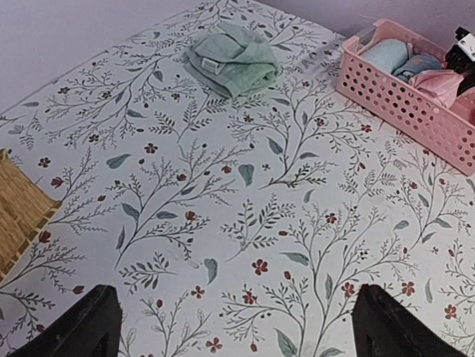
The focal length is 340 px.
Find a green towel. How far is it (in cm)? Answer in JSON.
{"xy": [234, 62], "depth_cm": 49.5}
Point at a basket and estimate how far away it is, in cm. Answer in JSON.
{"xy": [464, 133], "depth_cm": 41.3}
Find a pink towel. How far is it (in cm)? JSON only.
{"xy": [440, 85], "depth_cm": 45.0}
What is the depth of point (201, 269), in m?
0.32
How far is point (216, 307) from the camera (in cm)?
29.2
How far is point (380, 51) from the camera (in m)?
0.54
